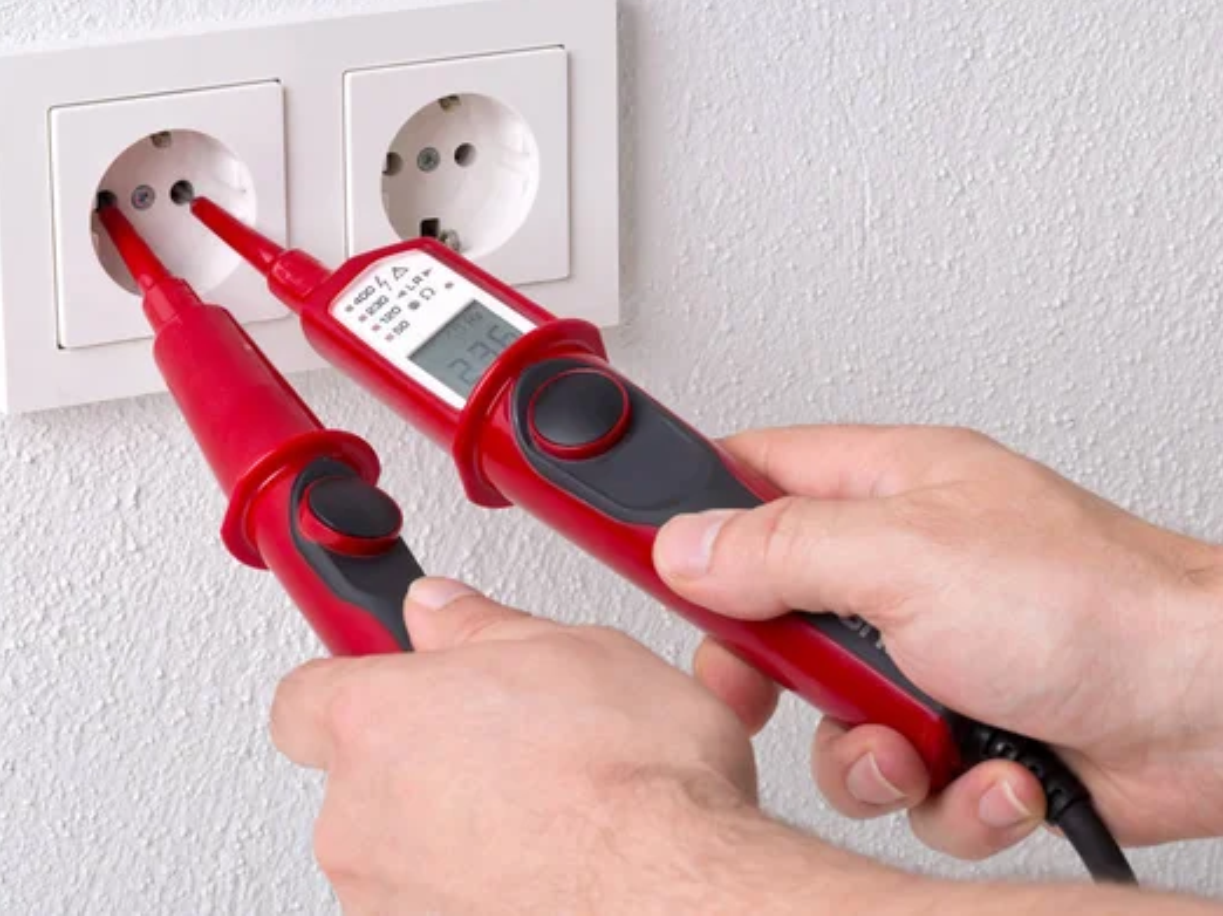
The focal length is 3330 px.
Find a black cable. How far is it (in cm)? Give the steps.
Position in the image: (1057, 797)
Opposite edges: (978, 722), (1135, 882)
Size in the image = √((1135 − 978)² + (882 − 722)²) = 224 px
Actual size ≈ 5.1 cm
Distance from the camera = focal length × actual size ÷ size in the image = 3330 × 5.1 ÷ 224 = 75.8 cm
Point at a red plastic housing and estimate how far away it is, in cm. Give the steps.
Position in the image: (591, 525)
Opposite edges: (272, 272), (952, 774)
Size in the image = √((952 − 272)² + (774 − 272)²) = 845 px
Actual size ≈ 18.8 cm
Distance from the camera = focal length × actual size ÷ size in the image = 3330 × 18.8 ÷ 845 = 74.1 cm
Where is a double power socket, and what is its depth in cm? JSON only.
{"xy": [301, 167], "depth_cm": 78.4}
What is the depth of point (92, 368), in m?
0.776
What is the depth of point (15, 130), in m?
0.748
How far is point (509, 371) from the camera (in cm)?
74.4
